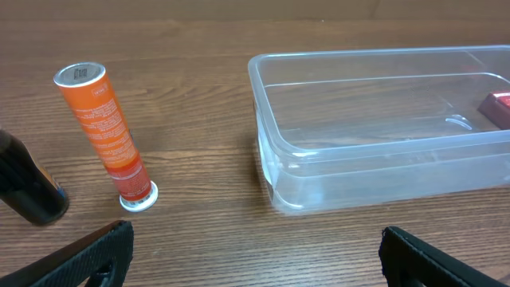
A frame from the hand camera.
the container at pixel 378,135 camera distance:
12.8 in
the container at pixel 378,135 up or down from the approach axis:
down
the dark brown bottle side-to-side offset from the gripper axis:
left by 6.9 in
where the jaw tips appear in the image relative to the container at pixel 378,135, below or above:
below
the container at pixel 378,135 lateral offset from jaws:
right by 6.0 in
